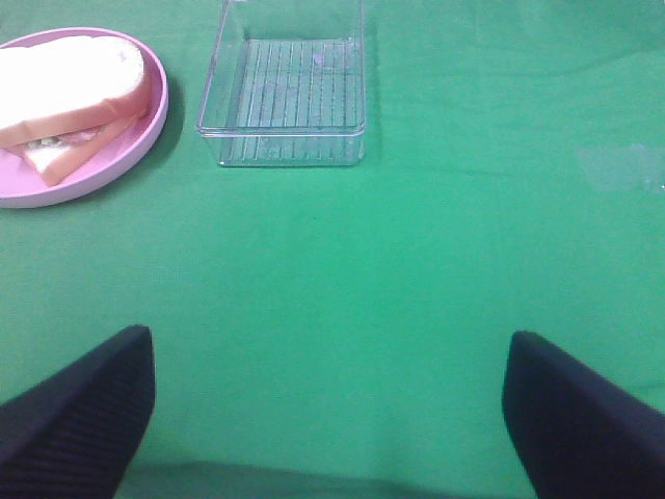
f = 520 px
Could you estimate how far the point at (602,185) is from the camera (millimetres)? 417 millimetres
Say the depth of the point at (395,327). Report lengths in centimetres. 35.4 centimetres
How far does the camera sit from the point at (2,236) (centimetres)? 39.9 centimetres
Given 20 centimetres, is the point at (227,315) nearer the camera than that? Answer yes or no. No
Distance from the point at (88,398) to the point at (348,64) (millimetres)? 461 millimetres
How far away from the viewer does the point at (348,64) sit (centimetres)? 50.5 centimetres
